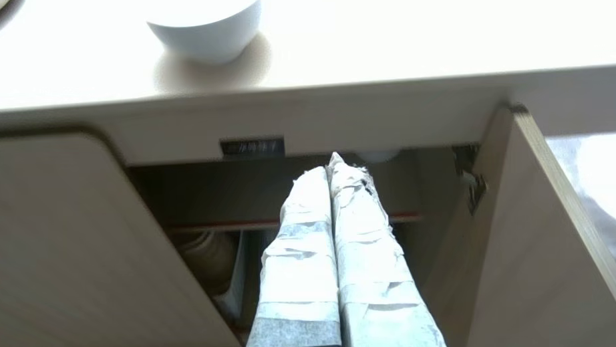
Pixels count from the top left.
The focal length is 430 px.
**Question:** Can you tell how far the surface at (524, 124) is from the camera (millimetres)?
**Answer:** 379 millimetres.

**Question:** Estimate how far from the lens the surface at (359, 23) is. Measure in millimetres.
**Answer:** 421 millimetres.

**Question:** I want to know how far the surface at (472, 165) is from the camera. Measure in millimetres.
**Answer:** 481 millimetres.

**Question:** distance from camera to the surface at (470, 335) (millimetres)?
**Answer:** 556 millimetres.

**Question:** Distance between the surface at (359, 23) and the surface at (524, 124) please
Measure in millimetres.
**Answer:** 176 millimetres.

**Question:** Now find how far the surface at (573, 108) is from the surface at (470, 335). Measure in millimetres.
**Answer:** 311 millimetres.

